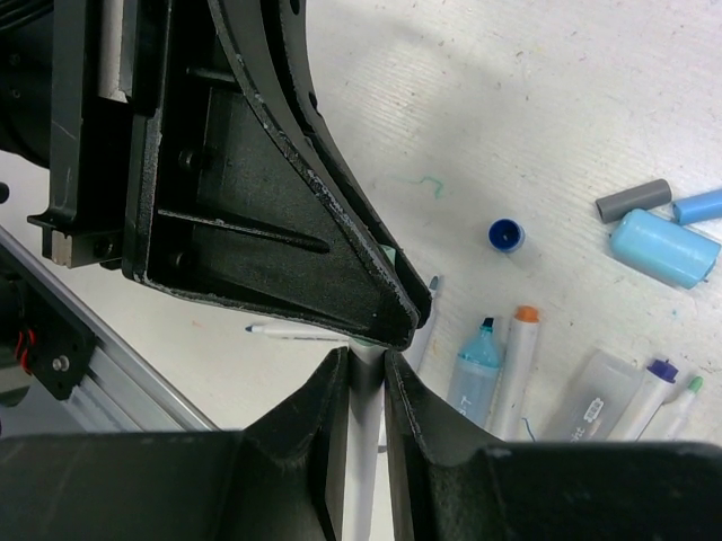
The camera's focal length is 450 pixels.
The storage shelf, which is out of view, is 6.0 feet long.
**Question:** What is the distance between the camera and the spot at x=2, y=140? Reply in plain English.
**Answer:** Its depth is about 14.0 cm.

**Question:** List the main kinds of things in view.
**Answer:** Black robot grippers, markers, loose caps, a white table

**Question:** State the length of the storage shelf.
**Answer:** 6.0 feet

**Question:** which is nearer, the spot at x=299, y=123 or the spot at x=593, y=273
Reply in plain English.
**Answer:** The closer one is the spot at x=299, y=123.

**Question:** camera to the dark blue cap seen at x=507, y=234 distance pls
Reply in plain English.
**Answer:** Roughly 21.5 cm from the viewpoint.

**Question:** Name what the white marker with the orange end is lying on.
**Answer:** The white table

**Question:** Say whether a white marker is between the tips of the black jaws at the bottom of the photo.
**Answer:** Yes

